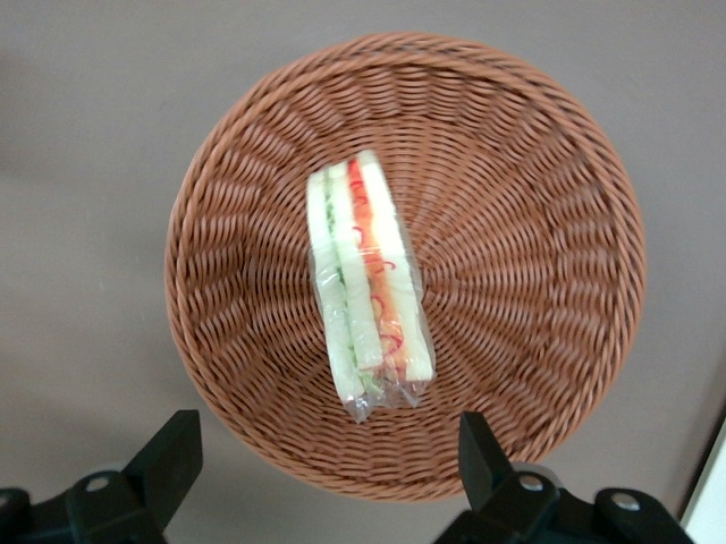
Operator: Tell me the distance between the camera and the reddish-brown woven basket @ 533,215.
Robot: 300 mm
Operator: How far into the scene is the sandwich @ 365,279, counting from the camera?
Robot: 221 mm
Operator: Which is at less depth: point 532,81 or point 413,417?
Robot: point 532,81
